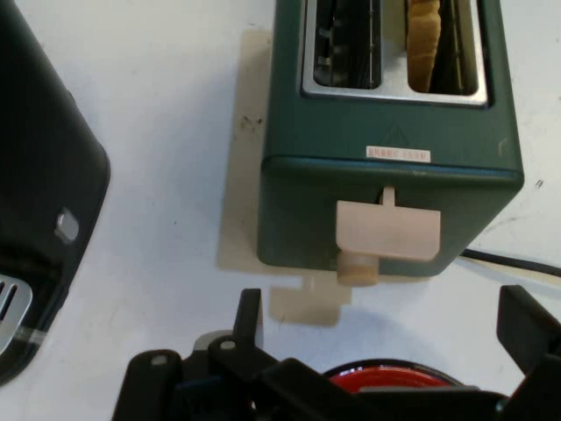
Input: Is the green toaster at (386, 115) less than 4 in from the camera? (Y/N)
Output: N
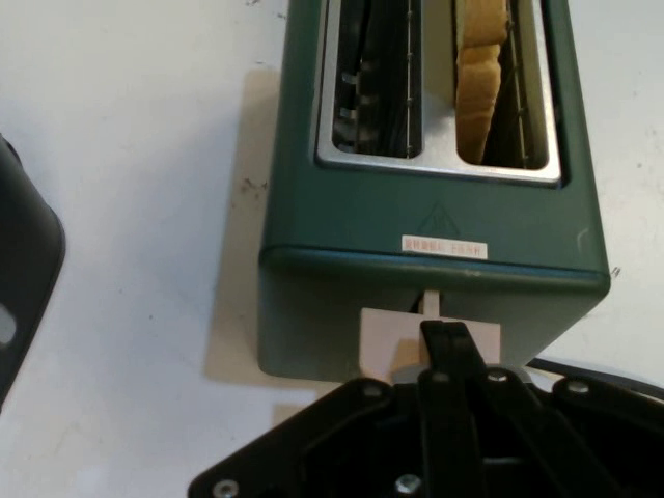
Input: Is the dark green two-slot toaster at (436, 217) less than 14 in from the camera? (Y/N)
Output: Y
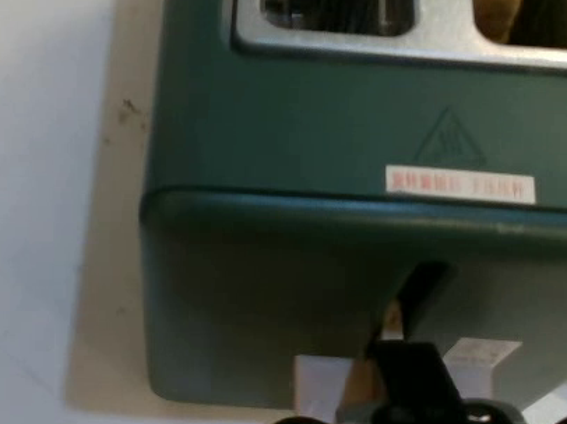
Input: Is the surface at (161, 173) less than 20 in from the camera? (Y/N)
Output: Y
